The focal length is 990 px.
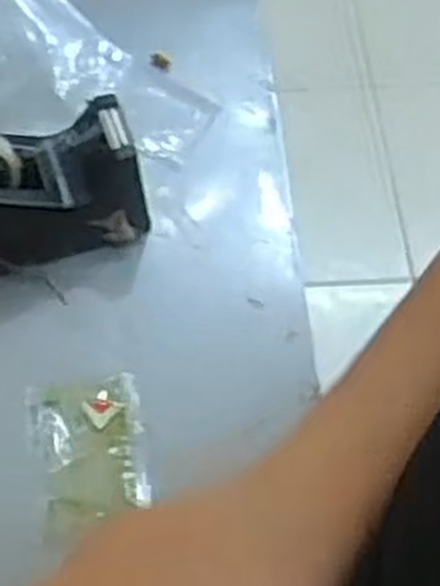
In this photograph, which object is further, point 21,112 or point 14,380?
point 21,112

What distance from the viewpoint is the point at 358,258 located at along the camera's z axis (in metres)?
1.66

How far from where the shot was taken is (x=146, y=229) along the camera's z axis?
2.094 ft

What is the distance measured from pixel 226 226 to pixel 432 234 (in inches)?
43.40

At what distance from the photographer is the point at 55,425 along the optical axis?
57.0cm

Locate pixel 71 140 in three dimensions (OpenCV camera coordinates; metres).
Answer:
(-0.092, -0.094, 0.606)

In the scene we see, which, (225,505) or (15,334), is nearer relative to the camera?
(225,505)

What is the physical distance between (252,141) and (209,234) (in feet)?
0.27

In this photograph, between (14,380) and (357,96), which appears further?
(357,96)

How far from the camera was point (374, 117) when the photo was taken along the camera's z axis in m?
1.81

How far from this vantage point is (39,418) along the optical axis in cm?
57.2

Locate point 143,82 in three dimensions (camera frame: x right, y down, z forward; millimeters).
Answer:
(-55, -149, 698)

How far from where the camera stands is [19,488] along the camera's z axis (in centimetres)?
55.1

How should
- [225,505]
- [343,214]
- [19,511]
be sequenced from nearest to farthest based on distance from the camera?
[225,505] → [19,511] → [343,214]

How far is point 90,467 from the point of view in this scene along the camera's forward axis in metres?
0.56

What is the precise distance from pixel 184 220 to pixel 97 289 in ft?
0.25

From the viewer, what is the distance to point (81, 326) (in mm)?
606

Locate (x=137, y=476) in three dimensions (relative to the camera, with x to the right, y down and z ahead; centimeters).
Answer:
(-4.7, 10.3, 55.7)

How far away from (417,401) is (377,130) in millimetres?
1478

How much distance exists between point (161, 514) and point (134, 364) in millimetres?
251

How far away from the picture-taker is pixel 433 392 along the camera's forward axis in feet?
1.24

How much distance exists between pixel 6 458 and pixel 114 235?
156 millimetres

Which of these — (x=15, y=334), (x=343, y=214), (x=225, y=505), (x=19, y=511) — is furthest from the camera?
(x=343, y=214)
